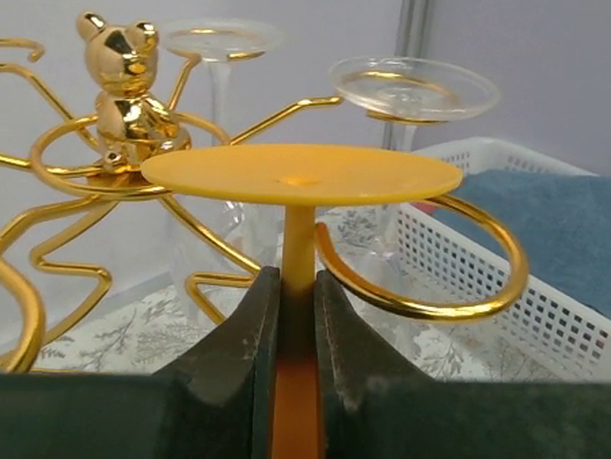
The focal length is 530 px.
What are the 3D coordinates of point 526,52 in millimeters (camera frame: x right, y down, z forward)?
(275, -221, 648)

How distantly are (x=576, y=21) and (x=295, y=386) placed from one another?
62.9cm

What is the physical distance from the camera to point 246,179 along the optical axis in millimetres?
118

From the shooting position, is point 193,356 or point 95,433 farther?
point 193,356

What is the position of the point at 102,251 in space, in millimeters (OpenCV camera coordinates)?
(-207, 23, 539)

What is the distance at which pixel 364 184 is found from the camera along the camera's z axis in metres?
0.119

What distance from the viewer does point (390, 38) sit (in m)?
0.724

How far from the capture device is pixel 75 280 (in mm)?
531

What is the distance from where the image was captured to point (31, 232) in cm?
47.6

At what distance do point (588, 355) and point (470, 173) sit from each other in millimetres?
329

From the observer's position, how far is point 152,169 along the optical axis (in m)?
0.119

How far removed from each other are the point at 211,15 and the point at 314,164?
428mm

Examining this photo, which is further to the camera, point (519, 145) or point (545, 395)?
point (519, 145)

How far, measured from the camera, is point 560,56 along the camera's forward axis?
24.42 inches

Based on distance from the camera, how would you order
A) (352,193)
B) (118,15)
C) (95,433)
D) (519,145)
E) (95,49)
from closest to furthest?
(95,433) < (352,193) < (95,49) < (118,15) < (519,145)

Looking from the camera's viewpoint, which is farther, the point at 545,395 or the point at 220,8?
the point at 220,8

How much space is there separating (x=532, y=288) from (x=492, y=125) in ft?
1.139

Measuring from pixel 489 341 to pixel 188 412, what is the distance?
0.528m

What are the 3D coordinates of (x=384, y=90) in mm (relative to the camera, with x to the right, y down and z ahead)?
(32, -56, 212)

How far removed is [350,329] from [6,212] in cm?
44.3

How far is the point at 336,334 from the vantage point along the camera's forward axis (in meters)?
0.098

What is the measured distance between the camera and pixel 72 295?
1.752 feet

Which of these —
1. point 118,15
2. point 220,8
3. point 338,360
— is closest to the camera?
point 338,360
